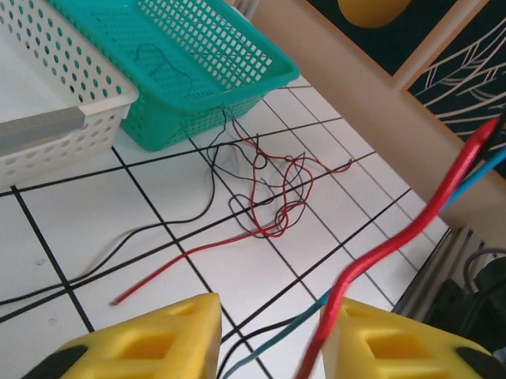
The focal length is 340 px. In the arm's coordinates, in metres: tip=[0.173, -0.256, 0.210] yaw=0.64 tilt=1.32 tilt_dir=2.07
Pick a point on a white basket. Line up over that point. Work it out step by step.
White basket: pixel (76, 74)
Where the gripper would land: below the image
Offset right in the image ≈ -0.142 m
Offset up in the image ≈ 0.284 m
Image right, in the arm's axes = (cos(yaw), sin(yaw)) = (cos(0.64), sin(0.64)) = (0.802, 0.597)
Image up, in the arm's axes = (-sin(yaw), cos(yaw)) = (-0.597, 0.802)
Move = offset right × image right + offset up × image up = -0.142 × (0.802, 0.597) + 0.284 × (-0.597, 0.802) = (-0.283, 0.143) m
Goal = tip + move = (0.173, -0.256) + (-0.283, 0.143) = (-0.110, -0.113) m
Length of the move = √((-0.283)² + 0.143²) = 0.317 m
Lined up to begin with (within 0.02 m)? 0.317 ≥ 0.02, so no
